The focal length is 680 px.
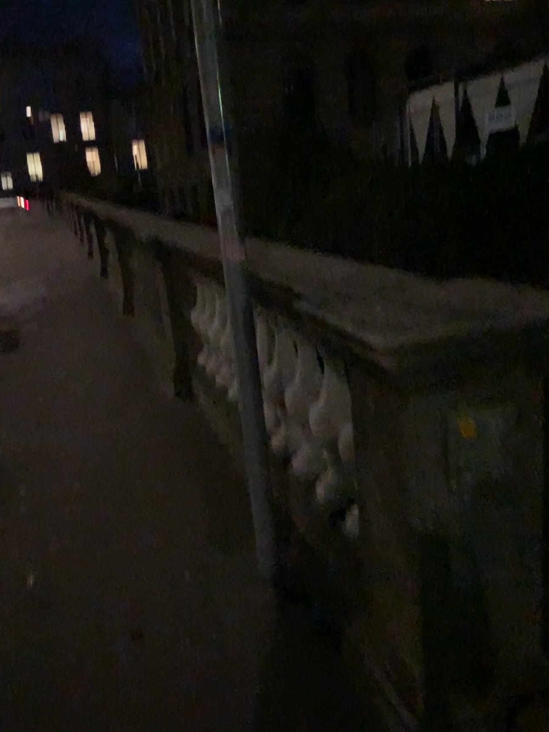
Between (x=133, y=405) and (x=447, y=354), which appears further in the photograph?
(x=133, y=405)

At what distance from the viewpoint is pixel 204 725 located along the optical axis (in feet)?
5.78

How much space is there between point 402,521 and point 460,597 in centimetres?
22

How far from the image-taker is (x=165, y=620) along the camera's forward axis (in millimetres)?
2193

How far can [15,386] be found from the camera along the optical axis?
16.1 ft

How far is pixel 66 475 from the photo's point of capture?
3.33 meters

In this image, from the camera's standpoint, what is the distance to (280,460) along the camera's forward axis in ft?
9.33

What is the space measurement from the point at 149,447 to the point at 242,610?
5.03ft

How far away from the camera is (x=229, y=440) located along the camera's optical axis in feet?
11.8

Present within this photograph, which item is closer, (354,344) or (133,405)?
(354,344)

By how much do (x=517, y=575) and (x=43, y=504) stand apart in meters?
2.16

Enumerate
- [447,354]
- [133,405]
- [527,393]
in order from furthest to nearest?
[133,405] > [527,393] > [447,354]

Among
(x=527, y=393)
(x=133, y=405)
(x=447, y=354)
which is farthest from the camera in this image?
(x=133, y=405)

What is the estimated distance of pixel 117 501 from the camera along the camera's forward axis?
9.89 feet

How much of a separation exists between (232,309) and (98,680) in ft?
3.79

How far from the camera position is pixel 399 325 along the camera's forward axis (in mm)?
1321

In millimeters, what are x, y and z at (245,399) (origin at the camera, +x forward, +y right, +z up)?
(2120, -91, -104)

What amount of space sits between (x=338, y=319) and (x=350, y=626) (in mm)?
918

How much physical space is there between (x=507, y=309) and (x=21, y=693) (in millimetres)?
1700

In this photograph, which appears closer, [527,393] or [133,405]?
[527,393]

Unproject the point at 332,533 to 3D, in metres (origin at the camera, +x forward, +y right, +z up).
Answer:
(2.30, 0.19, -0.57)

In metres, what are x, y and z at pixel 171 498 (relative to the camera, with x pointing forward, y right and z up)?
(2.99, -0.45, -0.58)

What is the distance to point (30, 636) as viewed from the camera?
219 cm
